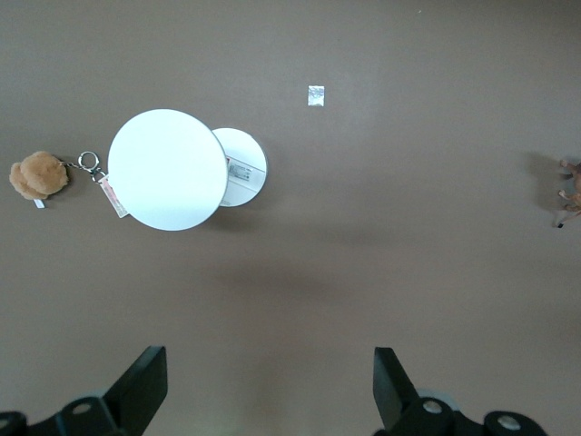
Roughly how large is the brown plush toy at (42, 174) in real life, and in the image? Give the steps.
Real span ≈ 7.6 cm
Opposite edges: (15, 188), (62, 164)
Apparent span = sqrt((62 - 15)^2 + (188 - 164)^2) = 53 px
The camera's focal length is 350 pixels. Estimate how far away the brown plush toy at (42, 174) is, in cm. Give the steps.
Distance = focal length * real span / apparent span = 350 * 7.6 / 53 = 50.2 cm
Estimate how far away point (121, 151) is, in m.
0.335
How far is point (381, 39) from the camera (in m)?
0.523
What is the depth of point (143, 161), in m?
0.337
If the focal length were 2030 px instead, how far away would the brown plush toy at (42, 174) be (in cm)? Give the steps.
Distance = focal length * real span / apparent span = 2030 * 7.6 / 53 = 291.1 cm
